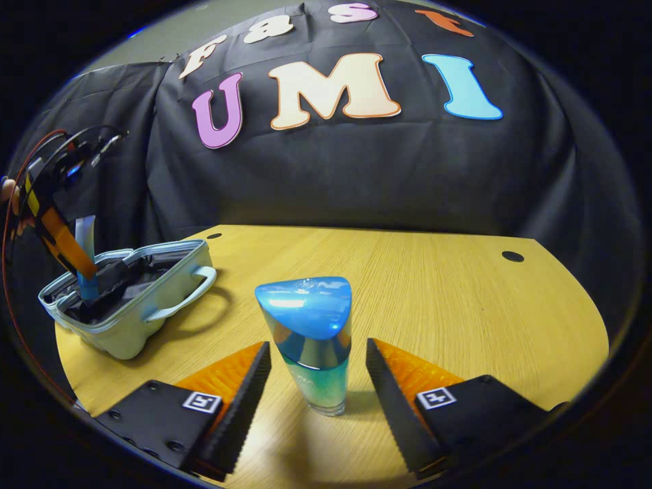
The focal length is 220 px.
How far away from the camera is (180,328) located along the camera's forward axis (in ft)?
0.806

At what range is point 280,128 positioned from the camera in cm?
57.2

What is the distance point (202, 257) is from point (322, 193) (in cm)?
40.3

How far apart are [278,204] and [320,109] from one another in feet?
1.235

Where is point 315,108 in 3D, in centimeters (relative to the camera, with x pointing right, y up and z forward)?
(-2.6, 45.7, 51.8)

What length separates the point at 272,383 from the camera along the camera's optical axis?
16.8cm

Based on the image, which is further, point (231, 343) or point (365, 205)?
point (365, 205)

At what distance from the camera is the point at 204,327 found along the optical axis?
0.252m

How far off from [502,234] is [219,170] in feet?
3.247

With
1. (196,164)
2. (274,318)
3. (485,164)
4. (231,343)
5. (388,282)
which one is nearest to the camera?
(274,318)

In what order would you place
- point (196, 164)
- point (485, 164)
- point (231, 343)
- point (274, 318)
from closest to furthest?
point (274, 318) → point (231, 343) → point (485, 164) → point (196, 164)

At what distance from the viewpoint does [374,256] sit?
448 mm

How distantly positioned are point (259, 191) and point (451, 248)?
61.5 centimetres

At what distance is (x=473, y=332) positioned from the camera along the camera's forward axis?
0.663 ft

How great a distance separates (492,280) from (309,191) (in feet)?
1.803

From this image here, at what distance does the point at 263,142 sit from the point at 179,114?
1.762 ft

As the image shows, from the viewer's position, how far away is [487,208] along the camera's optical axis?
47.1 centimetres

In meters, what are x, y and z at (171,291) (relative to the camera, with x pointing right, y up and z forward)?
(-0.232, -0.077, 0.256)

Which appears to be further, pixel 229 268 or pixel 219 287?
pixel 229 268

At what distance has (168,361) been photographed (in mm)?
178

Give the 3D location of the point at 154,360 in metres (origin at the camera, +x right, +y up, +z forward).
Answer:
(-0.225, -0.171, 0.174)

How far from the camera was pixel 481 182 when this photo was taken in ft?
1.476

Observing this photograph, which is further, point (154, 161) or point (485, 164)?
point (154, 161)
